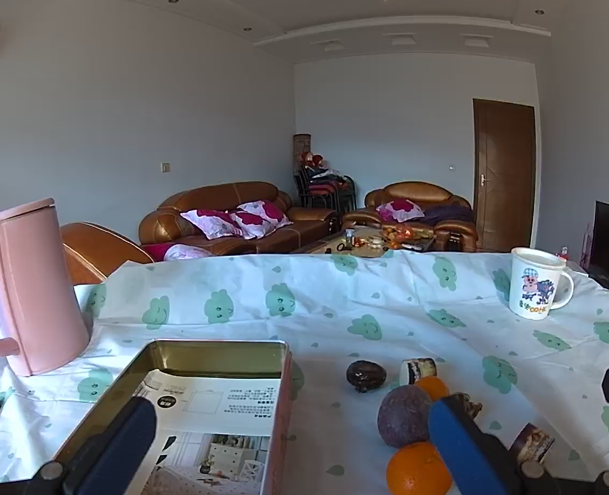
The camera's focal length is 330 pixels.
the pink rectangular tin at column 274, row 455 camera distance: 0.18m.
closer to camera (pixel column 225, row 109 vs pixel column 124, row 196): Pixel column 124, row 196.
pixel column 436, row 189/the pink kettle at column 25, row 287 closer to camera: The pink kettle at column 25, row 287.
spatial distance the pink kettle at column 25, row 287 to the pink rectangular tin at column 274, row 455: 0.36m.
pixel column 113, row 256 range from camera: 1.18m.
distance from pixel column 521, row 231 to pixel column 351, row 168: 2.59m.
